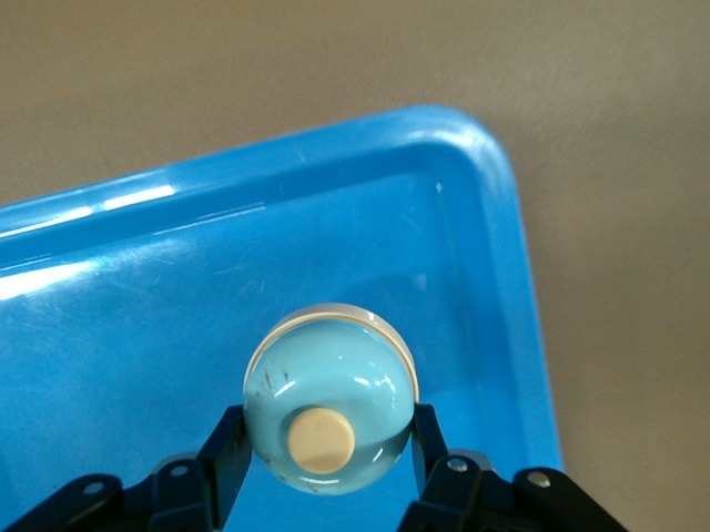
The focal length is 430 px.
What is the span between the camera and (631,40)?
0.610 ft

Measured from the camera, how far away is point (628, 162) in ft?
0.638

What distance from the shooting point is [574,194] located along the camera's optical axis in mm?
197

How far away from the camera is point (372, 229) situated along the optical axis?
0.647 feet

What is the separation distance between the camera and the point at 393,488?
21.7 centimetres

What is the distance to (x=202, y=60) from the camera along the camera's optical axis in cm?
18.9

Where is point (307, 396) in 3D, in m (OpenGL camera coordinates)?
(-0.015, -0.038, -0.128)

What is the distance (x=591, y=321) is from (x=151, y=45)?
0.240 m

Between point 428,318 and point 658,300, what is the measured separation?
0.111 m

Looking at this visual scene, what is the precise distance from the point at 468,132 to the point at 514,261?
5.3 centimetres

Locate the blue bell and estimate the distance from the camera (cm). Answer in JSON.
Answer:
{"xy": [330, 411], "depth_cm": 12.4}

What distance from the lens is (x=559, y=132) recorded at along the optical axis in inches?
7.57

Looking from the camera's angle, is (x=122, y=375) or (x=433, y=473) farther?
(x=122, y=375)

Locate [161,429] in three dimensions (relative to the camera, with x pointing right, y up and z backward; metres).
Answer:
(-0.099, -0.082, -0.215)

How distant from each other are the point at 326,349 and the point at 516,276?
0.278 feet

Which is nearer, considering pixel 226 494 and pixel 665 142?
pixel 226 494

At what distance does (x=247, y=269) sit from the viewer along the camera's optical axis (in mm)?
201

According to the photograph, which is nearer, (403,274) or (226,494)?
(226,494)
